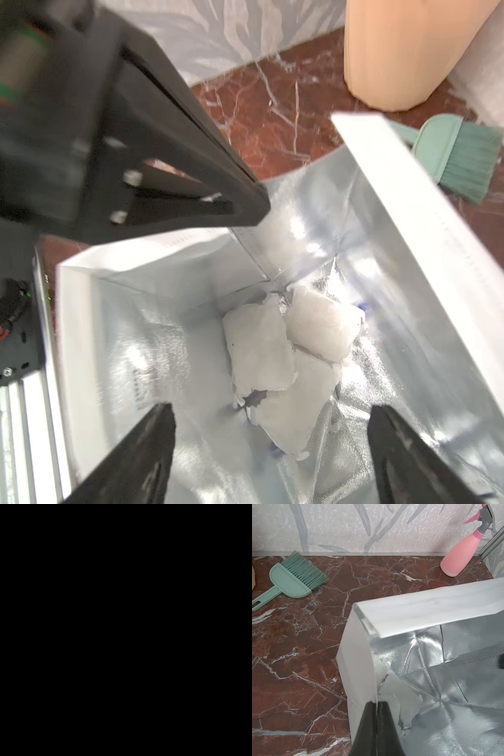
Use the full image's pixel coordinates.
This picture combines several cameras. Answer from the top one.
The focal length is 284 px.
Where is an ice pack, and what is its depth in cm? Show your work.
Pixel: (261, 344)
Edges: (228, 355), (289, 340)
Size in pixels = sqrt((289 - 228)^2 + (355 - 340)^2) = 63 px
True size ≈ 7.4 cm
Distance = focal length * true size / size in pixels = 284 * 7.4 / 63 = 33.4 cm
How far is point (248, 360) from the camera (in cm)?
33.1
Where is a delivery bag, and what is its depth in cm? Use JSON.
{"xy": [443, 271], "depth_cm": 10.7}
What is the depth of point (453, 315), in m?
0.101
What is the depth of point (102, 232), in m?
0.110
